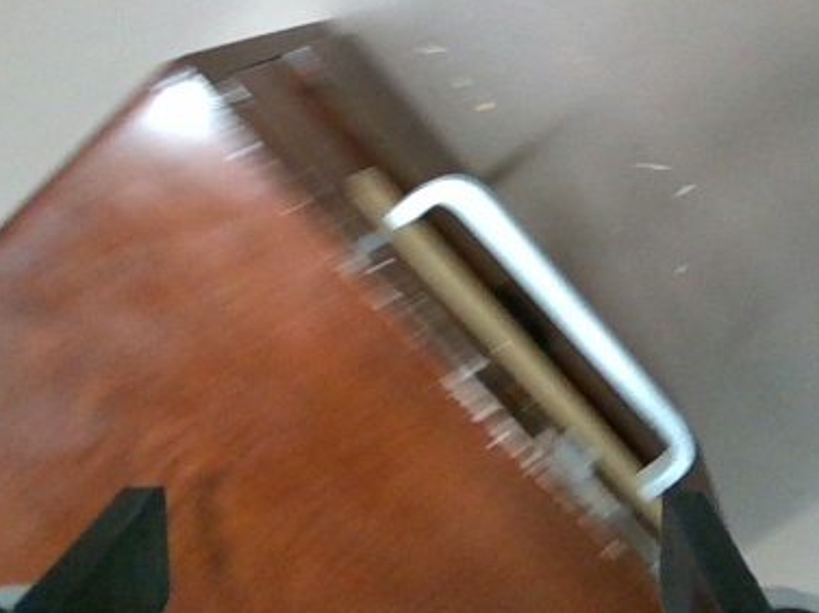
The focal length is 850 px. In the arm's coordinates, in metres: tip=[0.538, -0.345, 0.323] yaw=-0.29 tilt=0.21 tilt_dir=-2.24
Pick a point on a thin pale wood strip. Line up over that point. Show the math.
Thin pale wood strip: at (485, 324)
Going straight down, the gripper lands at: (477, 225)
Gap right in the picture ~ 0.003 m
Gap up in the picture ~ -0.039 m
Picture right, in the arm's axes = (cos(yaw), sin(yaw)) = (cos(-0.29), sin(-0.29)) = (0.958, -0.286)
Picture up, in the arm's axes = (-sin(yaw), cos(yaw)) = (0.286, 0.958)
Move = gap right * picture right + gap up * picture up = 0.003 * (0.958, -0.286) + (-0.039) * (0.286, 0.958) = (-0.008, -0.038) m
Goal = tip + move = (0.538, -0.345) + (-0.008, -0.038) = (0.530, -0.383) m
Length of the move = sqrt((-0.008)**2 + (-0.038)**2) = 0.039 m
Lined up before moving (within 0.02 m)? 0.039 >= 0.02, so no
